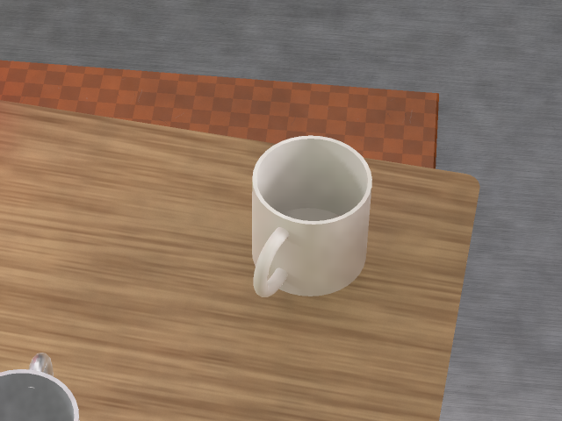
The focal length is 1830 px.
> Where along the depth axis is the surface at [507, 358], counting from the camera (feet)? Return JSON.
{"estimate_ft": 7.9}
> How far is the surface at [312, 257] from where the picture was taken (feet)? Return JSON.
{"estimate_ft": 4.3}
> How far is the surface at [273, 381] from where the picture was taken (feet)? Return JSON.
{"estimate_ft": 4.2}
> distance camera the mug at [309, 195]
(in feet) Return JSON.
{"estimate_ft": 4.5}
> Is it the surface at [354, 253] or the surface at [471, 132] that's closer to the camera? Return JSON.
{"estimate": "surface at [354, 253]"}
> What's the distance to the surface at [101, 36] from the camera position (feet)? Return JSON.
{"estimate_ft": 9.2}
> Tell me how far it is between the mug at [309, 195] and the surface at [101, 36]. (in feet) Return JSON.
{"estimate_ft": 4.9}
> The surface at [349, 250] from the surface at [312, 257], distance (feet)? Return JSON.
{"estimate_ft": 0.1}
